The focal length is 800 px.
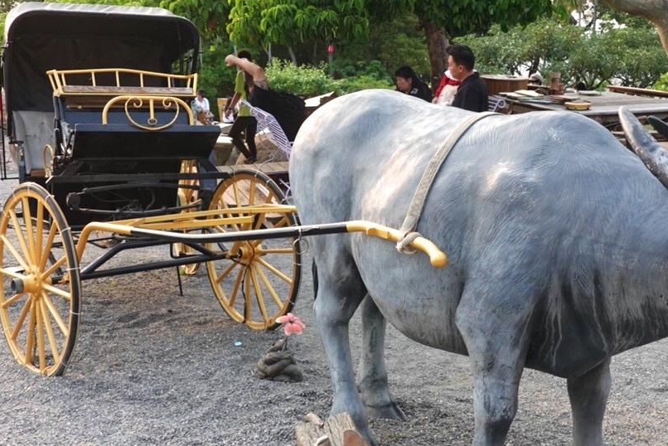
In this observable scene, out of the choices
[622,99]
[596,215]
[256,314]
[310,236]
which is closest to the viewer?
[596,215]

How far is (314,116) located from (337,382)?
1.19m

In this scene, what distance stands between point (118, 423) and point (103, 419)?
0.10 m

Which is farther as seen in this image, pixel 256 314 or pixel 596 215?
pixel 256 314

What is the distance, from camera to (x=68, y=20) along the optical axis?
243 inches

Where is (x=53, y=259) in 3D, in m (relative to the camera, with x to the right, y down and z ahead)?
(-1.84, 0.24, 5.30)

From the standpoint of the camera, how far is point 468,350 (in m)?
2.78

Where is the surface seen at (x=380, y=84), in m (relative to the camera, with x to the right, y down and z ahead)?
(0.92, -2.73, 15.45)

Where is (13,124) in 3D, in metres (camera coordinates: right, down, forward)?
(-2.47, -0.76, 6.17)

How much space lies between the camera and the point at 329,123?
3.57 meters

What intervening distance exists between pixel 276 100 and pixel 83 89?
303 centimetres

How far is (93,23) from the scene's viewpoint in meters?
6.34

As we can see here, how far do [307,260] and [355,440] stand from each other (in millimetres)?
4737

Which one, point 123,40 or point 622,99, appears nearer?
point 123,40

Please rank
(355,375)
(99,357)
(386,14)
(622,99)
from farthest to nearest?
(386,14), (622,99), (99,357), (355,375)

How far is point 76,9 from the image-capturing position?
6.10 meters

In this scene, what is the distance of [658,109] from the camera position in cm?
691

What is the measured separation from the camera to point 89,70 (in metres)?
5.59

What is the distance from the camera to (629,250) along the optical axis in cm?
242

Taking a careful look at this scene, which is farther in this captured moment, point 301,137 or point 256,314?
point 256,314

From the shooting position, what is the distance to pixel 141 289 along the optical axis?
21.2ft

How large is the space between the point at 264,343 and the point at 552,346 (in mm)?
2737

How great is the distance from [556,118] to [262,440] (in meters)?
1.99
